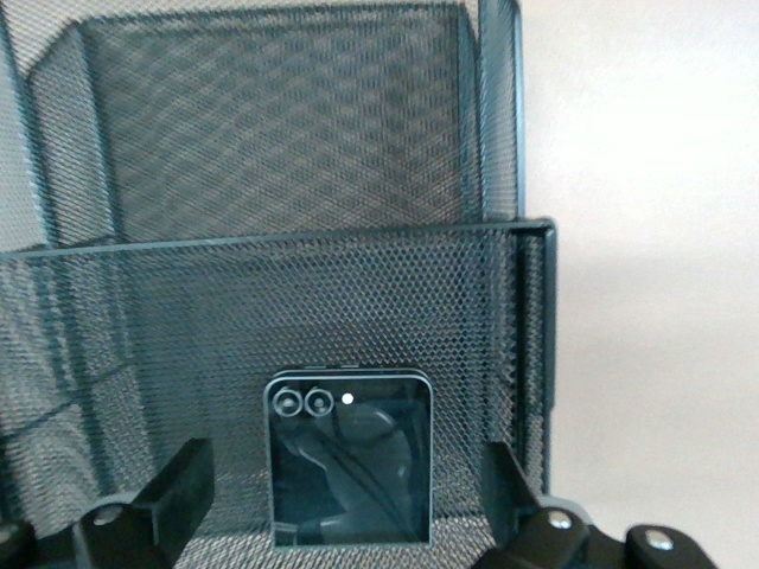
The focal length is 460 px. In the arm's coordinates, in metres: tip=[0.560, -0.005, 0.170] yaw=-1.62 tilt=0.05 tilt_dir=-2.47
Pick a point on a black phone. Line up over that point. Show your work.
Black phone: pixel (349, 429)
Where the gripper would land: (353, 416)
Offset right in the picture ~ -0.002 m
Offset up in the picture ~ -0.006 m
Picture right, in the arm's axes = (cos(yaw), sin(yaw)) = (cos(-1.62), sin(-1.62)) = (-0.049, -0.999)
Picture up, in the arm's axes = (-sin(yaw), cos(yaw)) = (0.999, -0.049)
Move = offset right * picture right + offset up * picture up = -0.002 * (-0.049, -0.999) + (-0.006) * (0.999, -0.049) = (-0.006, 0.002) m
Goal = tip + move = (0.560, -0.005) + (-0.006, 0.002) = (0.554, -0.003) m
Length of the move = sqrt((-0.006)**2 + 0.002**2) = 0.006 m
Already lined up (within 0.02 m)? 0.006 < 0.02, so yes
